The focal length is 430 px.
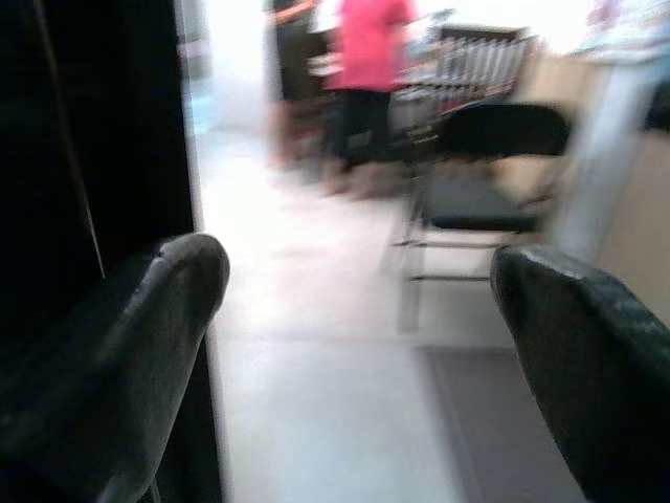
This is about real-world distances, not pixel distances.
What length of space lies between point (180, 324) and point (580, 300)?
0.228 ft

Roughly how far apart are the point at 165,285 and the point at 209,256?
2.1cm

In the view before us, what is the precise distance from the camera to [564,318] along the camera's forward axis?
0.074 metres

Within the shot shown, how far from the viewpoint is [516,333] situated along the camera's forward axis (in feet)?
0.307

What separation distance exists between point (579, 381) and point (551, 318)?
1.2 centimetres

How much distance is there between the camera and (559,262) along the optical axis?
0.080 m

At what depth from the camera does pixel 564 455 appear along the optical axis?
0.249ft

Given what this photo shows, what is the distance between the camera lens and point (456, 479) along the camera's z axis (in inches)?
32.17

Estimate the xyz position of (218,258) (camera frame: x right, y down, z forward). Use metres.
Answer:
(-0.027, 0.003, 0.098)

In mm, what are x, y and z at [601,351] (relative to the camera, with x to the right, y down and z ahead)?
(42, 16, 66)

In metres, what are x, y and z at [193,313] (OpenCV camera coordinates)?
(-0.028, 0.013, 0.085)

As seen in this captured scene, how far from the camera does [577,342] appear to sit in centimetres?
7.1

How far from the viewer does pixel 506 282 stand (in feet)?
0.316

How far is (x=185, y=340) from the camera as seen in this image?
8.2 centimetres

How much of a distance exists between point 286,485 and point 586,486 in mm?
867

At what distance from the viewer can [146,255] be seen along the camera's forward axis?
7.7cm
